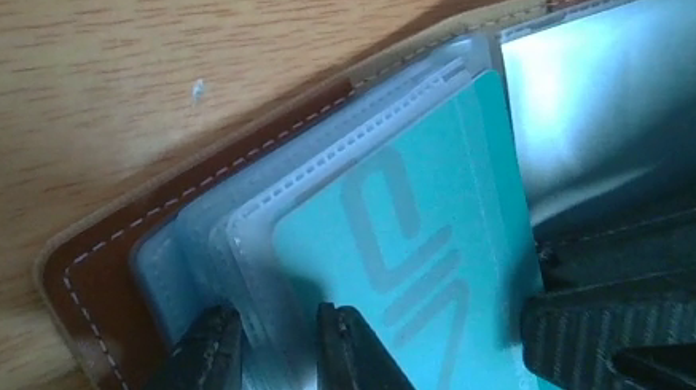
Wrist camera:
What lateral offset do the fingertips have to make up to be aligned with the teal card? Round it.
right: 2 cm
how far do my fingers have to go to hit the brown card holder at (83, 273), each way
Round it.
left: 3 cm / up: 2 cm / back: 0 cm
